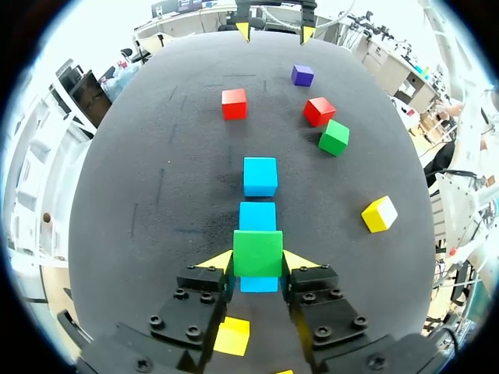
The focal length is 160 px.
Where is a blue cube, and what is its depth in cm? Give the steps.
Pixel: (260, 169)
Endpoints: (260, 157), (260, 196)
Span in pixels = 196 - 157 = 39 px
Physical span ~ 3.8 cm
Distance = focal length * physical span / span in pixels = 160 * 3.8 / 39 = 15.6 cm
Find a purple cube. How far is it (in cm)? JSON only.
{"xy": [302, 77], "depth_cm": 22.6}
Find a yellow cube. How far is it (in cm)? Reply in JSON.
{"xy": [380, 214], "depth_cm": 14.2}
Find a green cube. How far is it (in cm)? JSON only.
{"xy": [257, 253], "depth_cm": 9.6}
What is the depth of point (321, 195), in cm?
17.7
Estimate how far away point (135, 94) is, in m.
0.231
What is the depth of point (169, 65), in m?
0.267
